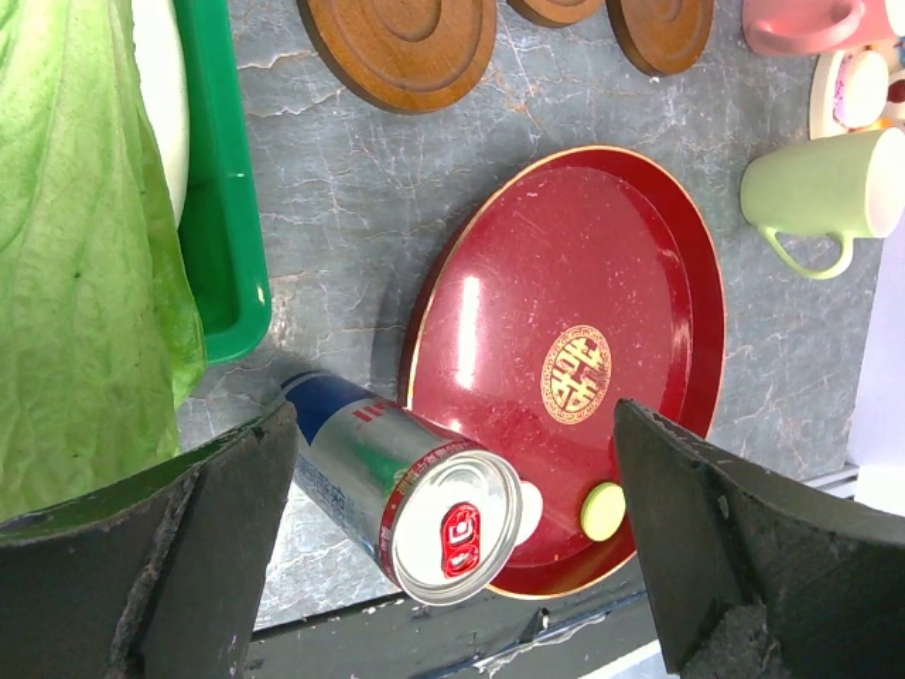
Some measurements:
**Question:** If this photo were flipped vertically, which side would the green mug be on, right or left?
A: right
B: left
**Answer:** A

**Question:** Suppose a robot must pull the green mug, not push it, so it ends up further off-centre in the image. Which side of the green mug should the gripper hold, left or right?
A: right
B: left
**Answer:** A

